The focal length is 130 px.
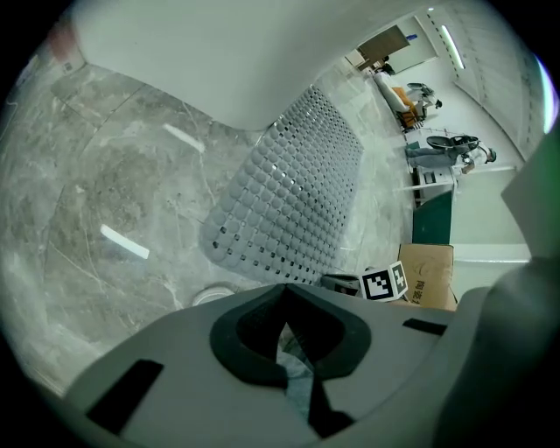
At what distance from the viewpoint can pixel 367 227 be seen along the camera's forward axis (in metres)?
0.513

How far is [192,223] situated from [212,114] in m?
0.212

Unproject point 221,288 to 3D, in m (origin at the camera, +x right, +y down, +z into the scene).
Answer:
(-0.105, 0.125, 0.213)

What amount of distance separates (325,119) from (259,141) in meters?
0.309

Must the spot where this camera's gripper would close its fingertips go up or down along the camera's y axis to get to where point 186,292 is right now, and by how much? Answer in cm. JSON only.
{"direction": "down", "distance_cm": 7.3}

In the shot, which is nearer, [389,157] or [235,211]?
[235,211]

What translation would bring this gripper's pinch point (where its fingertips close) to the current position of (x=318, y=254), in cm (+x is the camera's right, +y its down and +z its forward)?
(9.7, 4.1, 23.2)

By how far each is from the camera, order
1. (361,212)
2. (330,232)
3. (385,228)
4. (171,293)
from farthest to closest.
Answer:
(385,228) → (361,212) → (330,232) → (171,293)

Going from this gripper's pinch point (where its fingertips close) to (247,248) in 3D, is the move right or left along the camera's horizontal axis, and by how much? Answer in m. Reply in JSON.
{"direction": "left", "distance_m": 0.069}

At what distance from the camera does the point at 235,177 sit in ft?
0.769

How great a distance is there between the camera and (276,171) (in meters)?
0.281

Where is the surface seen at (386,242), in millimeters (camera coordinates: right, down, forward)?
(650, 144, 677)

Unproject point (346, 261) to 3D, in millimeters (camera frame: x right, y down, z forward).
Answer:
(233, 146, 421)

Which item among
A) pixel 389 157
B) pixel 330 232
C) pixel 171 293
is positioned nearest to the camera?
pixel 171 293

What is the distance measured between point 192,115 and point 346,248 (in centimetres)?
54.4

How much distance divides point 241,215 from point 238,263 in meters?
0.089

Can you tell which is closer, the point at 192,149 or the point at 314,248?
the point at 192,149

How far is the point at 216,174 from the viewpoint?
21.6cm

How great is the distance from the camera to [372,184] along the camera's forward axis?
0.570 meters

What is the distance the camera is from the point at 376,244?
57.9 centimetres

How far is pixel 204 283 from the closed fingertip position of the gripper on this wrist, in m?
0.176

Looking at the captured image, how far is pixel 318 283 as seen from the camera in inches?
13.40

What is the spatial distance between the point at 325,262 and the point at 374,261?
0.410 m

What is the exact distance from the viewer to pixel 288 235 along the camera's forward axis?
29.1 centimetres

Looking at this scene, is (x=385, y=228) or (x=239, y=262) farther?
(x=385, y=228)

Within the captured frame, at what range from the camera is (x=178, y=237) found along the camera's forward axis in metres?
0.183

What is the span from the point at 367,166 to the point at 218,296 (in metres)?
0.757
